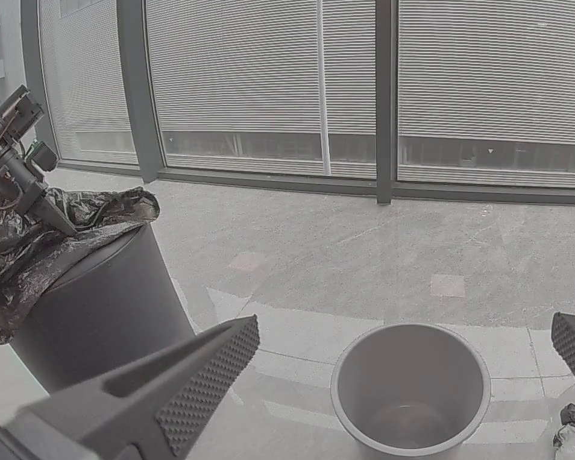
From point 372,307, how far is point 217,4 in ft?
5.09

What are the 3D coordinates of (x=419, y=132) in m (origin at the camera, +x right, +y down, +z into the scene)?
(0.580, -0.432, 1.263)

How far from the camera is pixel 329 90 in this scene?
4.442 ft

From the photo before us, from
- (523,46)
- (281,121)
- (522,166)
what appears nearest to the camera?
(523,46)

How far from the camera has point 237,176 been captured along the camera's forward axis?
5.865 feet

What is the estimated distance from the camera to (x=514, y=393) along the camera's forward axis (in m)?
0.54

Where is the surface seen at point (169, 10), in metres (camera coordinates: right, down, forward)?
(-0.747, -1.139, 1.510)

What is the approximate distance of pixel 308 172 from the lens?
163.5 centimetres

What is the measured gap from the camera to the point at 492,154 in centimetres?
117.1

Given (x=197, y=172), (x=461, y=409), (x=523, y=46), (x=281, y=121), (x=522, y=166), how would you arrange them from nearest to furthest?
(x=461, y=409), (x=523, y=46), (x=522, y=166), (x=281, y=121), (x=197, y=172)

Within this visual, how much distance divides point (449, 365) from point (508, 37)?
1.25 metres

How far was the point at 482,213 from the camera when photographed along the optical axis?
1.16 meters

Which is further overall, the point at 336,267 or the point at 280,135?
the point at 280,135

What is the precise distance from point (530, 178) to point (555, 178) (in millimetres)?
135

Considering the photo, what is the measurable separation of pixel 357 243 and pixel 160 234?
864mm

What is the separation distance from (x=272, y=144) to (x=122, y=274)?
4.245 ft

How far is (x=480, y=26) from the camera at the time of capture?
91.4 centimetres

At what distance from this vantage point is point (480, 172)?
4.070ft

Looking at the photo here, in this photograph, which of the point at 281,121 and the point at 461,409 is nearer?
the point at 461,409

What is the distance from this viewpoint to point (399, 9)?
1023 millimetres

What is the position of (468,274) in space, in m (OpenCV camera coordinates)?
(0.561, 0.162, 0.890)

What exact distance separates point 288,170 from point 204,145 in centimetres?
55.4
